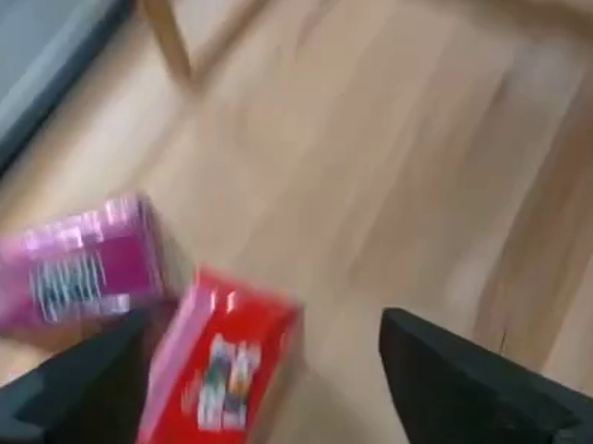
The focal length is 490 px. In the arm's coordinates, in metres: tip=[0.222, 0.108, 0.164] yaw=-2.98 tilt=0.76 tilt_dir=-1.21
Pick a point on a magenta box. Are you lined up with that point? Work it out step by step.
Magenta box: at (72, 270)
Where the gripper would land if lowered vertically: (306, 400)
Error right in the image ≈ -0.084 m
Error up in the image ≈ 0.040 m
Image right, in the arm's axes = (cos(yaw), sin(yaw)) = (cos(-2.98), sin(-2.98)) = (-0.987, -0.161)
Image up, in the arm's axes = (-sin(yaw), cos(yaw)) = (0.161, -0.987)
Move = error right · image right + error up · image up = -0.084 · (-0.987, -0.161) + 0.040 · (0.161, -0.987) = (0.089, -0.026) m
Target = tip + move = (0.222, 0.108) + (0.089, -0.026) = (0.311, 0.082) m
Distance to move = √(0.089² + (-0.026)²) = 0.093 m
Lined up (within 0.02 m)? 0.093 ≥ 0.02, so no
